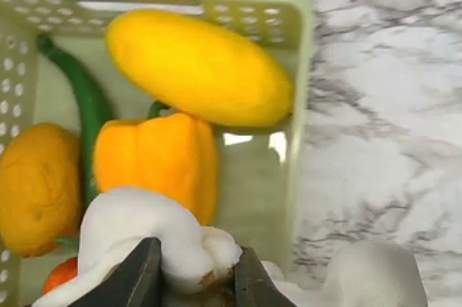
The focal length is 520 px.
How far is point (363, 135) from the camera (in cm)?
34.9
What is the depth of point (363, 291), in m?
0.161
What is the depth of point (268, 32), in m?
0.322
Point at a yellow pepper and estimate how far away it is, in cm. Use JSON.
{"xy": [160, 154], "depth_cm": 29.7}
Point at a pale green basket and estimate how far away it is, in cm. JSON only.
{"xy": [8, 90], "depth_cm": 35.3}
